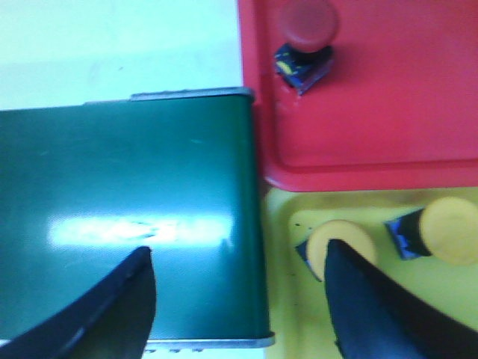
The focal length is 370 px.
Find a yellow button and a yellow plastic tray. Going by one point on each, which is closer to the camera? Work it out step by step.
Yellow button: at (449, 220), depth ≈ 20.8 cm
Yellow plastic tray: at (302, 328), depth ≈ 27.3 cm
Comparison: 20.8 < 27.3
Answer: yellow button
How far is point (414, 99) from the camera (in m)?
0.30
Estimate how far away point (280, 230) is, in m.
0.27
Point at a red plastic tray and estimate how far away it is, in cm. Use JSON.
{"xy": [389, 121], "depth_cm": 29.6}
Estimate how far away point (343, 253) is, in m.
0.10
